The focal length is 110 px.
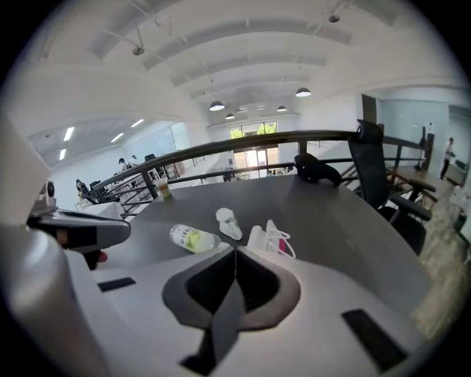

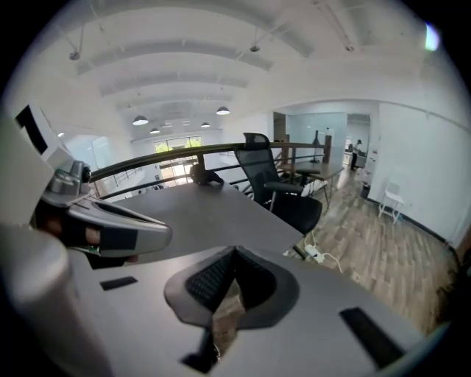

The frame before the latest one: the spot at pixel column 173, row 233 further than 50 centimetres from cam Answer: no
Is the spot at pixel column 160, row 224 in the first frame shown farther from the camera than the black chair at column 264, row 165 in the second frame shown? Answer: no
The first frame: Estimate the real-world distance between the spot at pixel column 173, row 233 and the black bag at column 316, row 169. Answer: 66.0 centimetres
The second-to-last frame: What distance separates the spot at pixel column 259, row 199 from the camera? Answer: 51.0 centimetres
